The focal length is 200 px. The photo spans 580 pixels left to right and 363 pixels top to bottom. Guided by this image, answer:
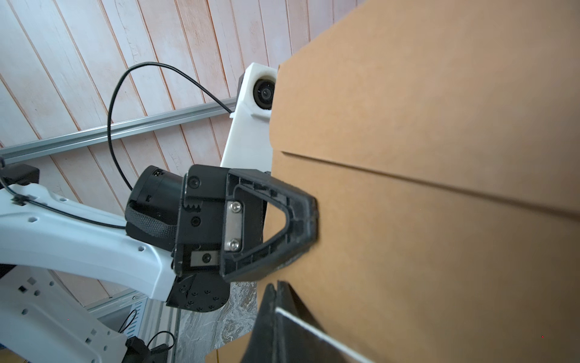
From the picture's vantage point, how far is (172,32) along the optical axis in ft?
1.514

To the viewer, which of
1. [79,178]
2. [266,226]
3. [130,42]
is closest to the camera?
[266,226]

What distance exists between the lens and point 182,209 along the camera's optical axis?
13.2cm

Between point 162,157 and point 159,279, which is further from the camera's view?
point 162,157

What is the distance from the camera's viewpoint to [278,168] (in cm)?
10.2

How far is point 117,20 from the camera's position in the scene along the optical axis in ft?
1.391

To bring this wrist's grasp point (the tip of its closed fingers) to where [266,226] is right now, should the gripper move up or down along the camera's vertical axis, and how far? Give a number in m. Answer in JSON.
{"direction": "up", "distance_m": 0.026}

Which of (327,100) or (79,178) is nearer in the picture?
(327,100)

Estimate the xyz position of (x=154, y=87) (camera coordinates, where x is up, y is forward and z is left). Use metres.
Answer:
(0.202, 0.480, 0.294)

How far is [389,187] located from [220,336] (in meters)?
0.549

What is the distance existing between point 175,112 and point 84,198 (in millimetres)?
306

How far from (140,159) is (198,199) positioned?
0.487 metres

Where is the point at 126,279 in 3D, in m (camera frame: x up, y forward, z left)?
(-0.098, 0.213, 0.160)

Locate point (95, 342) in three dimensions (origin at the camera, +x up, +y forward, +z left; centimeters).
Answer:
(-20.3, 26.9, 24.3)

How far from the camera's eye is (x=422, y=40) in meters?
0.043

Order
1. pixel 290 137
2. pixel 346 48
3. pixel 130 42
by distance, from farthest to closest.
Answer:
pixel 130 42, pixel 290 137, pixel 346 48

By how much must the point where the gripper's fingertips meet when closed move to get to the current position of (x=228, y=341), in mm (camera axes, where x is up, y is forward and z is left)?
(-283, 351, 110)

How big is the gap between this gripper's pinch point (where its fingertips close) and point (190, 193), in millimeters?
78

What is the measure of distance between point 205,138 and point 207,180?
45.3 centimetres

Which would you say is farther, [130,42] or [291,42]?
[291,42]

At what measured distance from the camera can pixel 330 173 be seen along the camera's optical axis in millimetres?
67

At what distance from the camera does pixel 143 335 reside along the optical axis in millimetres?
489

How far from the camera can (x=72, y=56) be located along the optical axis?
16.44 inches

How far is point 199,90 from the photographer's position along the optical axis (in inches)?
20.15

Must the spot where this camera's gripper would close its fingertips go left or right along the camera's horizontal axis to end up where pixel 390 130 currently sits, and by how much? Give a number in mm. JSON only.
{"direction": "right", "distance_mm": 26}

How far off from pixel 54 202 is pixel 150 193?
0.322 ft
